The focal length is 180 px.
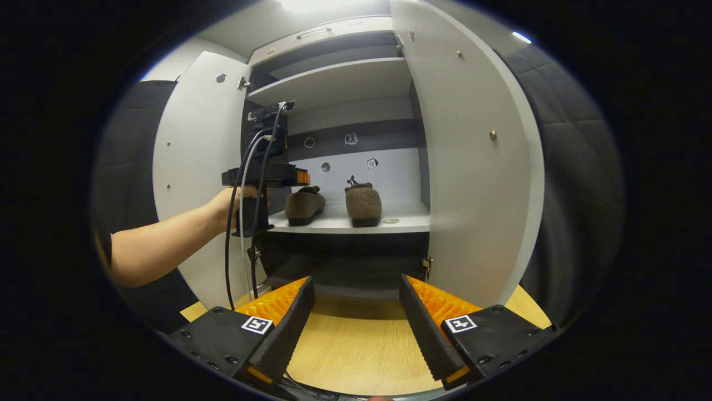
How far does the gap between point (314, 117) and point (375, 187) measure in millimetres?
390

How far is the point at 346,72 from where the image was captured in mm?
349

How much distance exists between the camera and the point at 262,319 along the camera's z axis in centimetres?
6.5

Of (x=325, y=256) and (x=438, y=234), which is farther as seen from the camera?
(x=325, y=256)

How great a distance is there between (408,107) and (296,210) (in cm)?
53.4

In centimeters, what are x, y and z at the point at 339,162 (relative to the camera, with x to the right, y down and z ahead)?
(-6.6, -17.3, 61.8)

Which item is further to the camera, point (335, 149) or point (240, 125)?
point (335, 149)

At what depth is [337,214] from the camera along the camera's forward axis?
1.672 ft

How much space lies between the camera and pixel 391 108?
0.534 m

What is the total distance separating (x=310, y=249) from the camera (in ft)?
2.170

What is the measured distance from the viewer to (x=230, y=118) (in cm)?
32.4

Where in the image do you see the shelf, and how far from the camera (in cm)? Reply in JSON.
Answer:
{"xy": [409, 223], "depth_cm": 36.7}

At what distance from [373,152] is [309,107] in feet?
1.063

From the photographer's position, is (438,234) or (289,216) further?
(289,216)

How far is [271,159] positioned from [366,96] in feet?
1.377

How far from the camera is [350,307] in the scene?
0.461 metres

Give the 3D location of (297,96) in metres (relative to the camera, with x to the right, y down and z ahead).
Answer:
(-0.196, -0.404, 0.455)

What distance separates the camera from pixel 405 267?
49.2 cm
